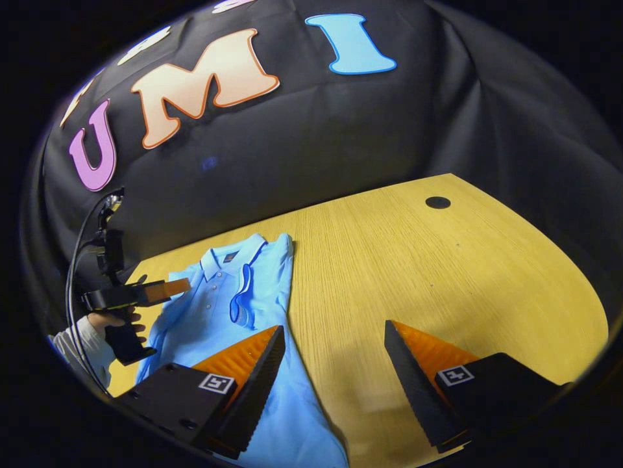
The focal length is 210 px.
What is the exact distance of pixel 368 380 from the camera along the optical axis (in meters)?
0.156

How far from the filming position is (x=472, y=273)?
0.707ft

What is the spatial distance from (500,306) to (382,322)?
0.158 metres

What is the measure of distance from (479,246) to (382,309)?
0.196 metres

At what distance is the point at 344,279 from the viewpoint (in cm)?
29.1

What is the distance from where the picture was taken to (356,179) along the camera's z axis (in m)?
0.499

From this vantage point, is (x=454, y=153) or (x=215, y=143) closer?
(x=215, y=143)

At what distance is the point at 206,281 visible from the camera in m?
0.374

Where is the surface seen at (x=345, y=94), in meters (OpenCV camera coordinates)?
(0.066, -0.355, 0.361)

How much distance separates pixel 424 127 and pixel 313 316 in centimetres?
55.6

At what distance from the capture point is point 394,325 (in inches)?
4.90

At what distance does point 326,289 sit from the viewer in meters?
0.284

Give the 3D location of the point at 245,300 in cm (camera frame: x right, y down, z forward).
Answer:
(-10.3, 11.5, 29.4)

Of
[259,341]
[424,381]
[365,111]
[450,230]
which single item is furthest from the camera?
[365,111]

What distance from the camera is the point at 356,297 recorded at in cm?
25.7

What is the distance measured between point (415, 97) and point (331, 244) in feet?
1.541

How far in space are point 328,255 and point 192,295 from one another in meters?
0.284

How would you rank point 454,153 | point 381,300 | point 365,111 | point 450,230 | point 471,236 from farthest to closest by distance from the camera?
point 454,153
point 365,111
point 450,230
point 471,236
point 381,300

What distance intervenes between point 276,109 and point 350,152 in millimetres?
210

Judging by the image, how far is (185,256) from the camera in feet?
1.655

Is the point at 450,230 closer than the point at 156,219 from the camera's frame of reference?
Yes

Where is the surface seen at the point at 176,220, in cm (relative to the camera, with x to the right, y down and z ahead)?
(-38.7, -4.7, 50.2)

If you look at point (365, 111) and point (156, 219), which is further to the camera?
point (156, 219)
